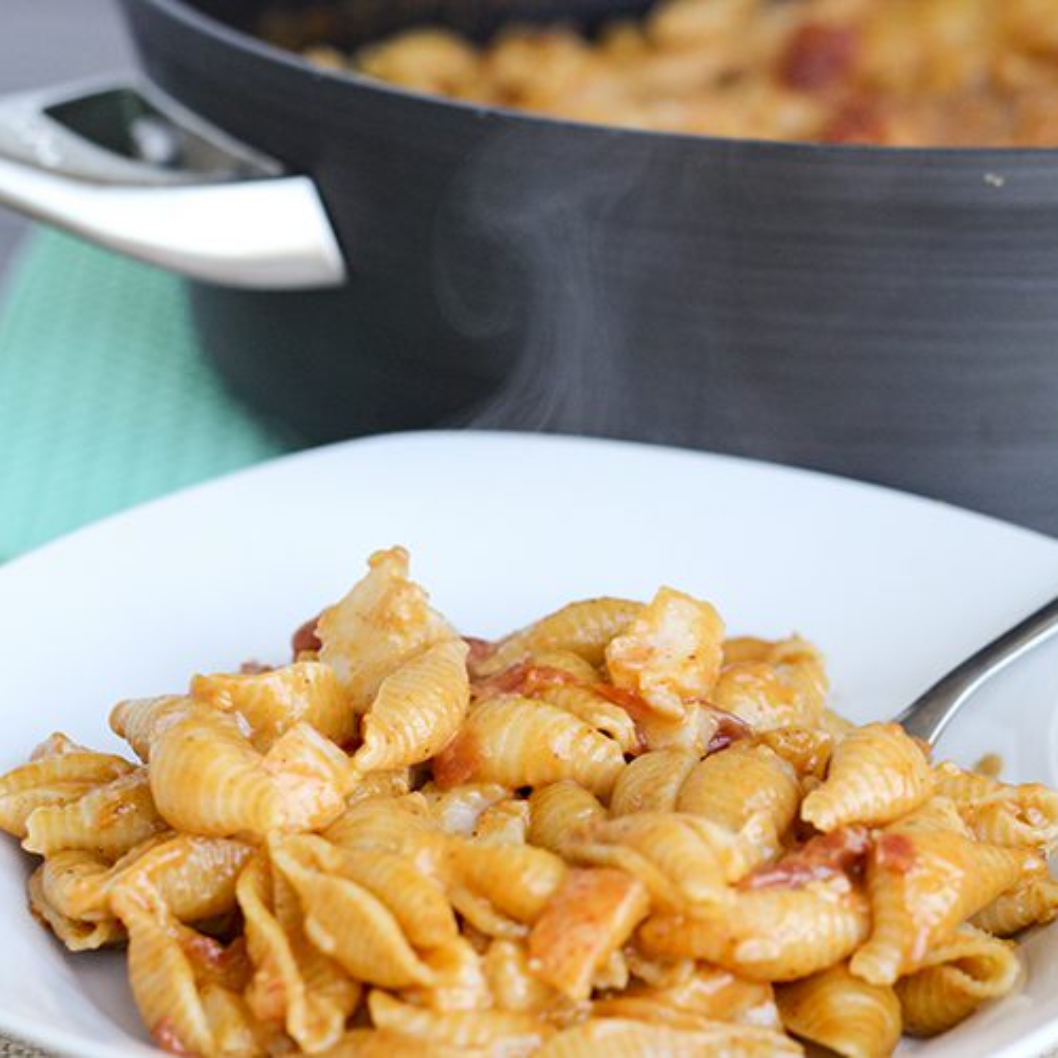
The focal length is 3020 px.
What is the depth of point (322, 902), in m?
0.401
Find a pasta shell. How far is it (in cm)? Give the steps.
Location: (767, 932)
Edge pixels: (640, 944), (870, 921)
Apparent span = √((870 - 640)² + (944 - 921)²) = 231 px
Actual span ≈ 3.1 cm
Distance = focal length · actual span / apparent span = 3020 · 3.1 / 231 = 40.5 cm
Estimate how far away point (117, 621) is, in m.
0.499
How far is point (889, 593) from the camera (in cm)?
52.6
